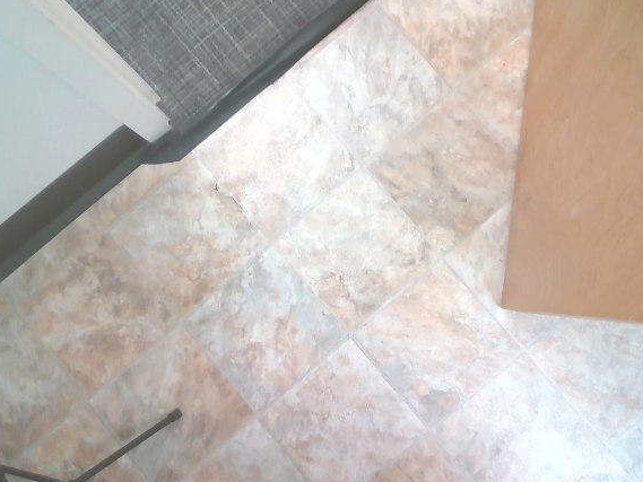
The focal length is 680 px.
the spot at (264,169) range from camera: 1088 mm
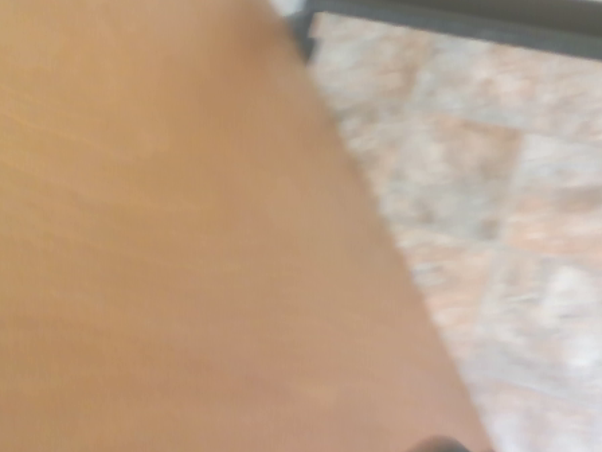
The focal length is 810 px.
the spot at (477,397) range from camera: 1202 mm
